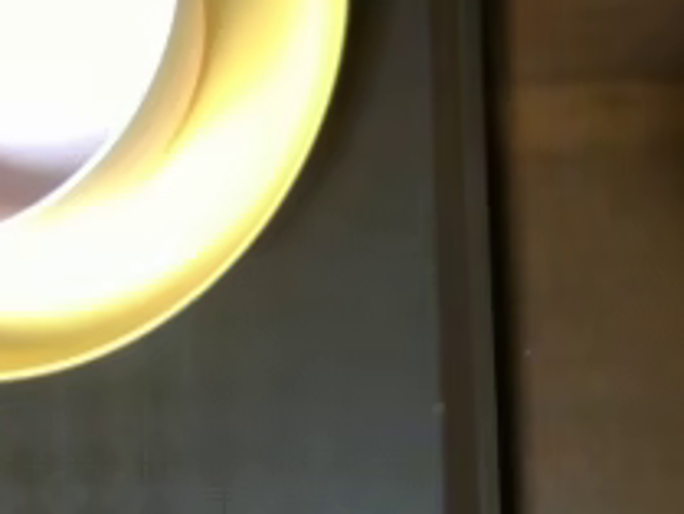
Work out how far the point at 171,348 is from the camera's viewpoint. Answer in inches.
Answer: 10.7 inches
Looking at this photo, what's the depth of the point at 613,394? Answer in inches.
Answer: 9.7 inches
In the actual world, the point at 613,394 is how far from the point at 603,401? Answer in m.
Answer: 0.003 meters
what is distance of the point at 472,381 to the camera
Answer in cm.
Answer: 25.1 centimeters
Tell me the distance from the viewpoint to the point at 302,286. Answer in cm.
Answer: 26.5 centimeters
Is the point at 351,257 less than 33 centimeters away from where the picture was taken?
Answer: Yes
